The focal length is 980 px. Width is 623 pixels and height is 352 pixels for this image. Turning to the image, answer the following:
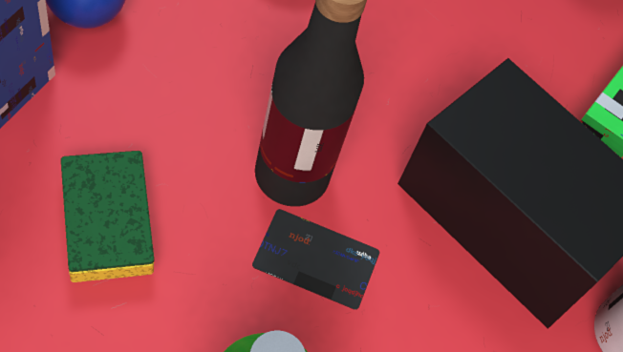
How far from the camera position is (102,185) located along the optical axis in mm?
716

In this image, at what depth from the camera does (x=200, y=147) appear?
774mm

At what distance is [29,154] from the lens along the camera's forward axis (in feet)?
2.46

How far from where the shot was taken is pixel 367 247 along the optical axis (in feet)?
2.47

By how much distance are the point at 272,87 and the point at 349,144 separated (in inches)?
5.78

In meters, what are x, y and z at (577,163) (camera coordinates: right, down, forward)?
(0.191, -0.009, 0.705)

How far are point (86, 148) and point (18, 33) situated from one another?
0.11 m

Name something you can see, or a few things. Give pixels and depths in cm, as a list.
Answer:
- box [529,191]: 68.8 cm
- bottle [314,93]: 63.2 cm

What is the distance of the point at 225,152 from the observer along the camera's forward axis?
775 millimetres

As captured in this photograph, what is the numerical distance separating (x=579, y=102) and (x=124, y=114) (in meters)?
0.39

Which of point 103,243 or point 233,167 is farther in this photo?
point 233,167

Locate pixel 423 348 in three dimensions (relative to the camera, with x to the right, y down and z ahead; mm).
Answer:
(83, 127, 721)

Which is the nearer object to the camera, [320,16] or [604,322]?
[320,16]

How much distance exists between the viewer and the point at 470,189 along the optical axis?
0.71m

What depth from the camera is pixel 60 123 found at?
30.12 inches

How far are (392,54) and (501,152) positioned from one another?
18.2 centimetres

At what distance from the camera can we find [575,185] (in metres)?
0.70
